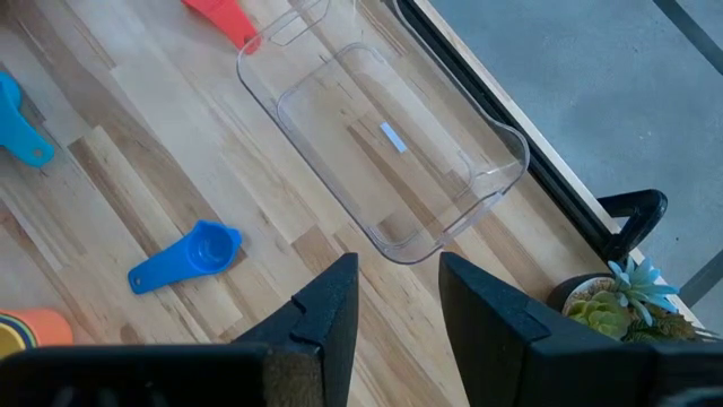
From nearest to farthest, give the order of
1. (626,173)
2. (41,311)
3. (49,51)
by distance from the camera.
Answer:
(41,311), (49,51), (626,173)

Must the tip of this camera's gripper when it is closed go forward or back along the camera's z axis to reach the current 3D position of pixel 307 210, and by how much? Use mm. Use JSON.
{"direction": "forward", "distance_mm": 315}

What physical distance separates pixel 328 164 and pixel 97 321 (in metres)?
0.307

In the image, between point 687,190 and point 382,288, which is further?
point 687,190

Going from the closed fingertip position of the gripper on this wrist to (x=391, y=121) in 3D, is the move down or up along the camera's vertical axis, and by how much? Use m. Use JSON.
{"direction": "up", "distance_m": 0.118}

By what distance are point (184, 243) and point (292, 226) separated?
0.115 m

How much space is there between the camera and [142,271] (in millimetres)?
395

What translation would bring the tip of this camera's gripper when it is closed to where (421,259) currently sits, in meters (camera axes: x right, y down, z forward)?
(0.050, 0.045, 0.315)

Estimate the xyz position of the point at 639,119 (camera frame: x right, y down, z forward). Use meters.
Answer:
(1.028, -0.323, 1.379)

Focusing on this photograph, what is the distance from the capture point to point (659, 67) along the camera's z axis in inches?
55.63

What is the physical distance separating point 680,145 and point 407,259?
1510 mm

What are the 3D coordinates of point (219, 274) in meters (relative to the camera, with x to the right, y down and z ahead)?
(-0.168, 0.078, 0.411)

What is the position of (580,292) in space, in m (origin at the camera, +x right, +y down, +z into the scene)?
(0.213, 0.089, 0.367)

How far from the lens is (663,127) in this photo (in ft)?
4.529

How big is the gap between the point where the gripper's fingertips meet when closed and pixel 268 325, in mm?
53

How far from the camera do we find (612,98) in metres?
1.384

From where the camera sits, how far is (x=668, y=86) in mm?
1404

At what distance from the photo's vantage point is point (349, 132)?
43.7 centimetres

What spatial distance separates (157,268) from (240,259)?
8.5cm

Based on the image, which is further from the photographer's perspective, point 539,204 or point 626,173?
point 626,173

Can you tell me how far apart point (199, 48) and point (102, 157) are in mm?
171

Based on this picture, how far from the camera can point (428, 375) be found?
409 mm

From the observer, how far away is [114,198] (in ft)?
1.361

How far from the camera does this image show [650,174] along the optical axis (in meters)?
1.353

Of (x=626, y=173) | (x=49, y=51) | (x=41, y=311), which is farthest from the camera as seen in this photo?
(x=626, y=173)

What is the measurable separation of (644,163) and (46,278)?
5.575 ft

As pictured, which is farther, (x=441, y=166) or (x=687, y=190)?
(x=687, y=190)
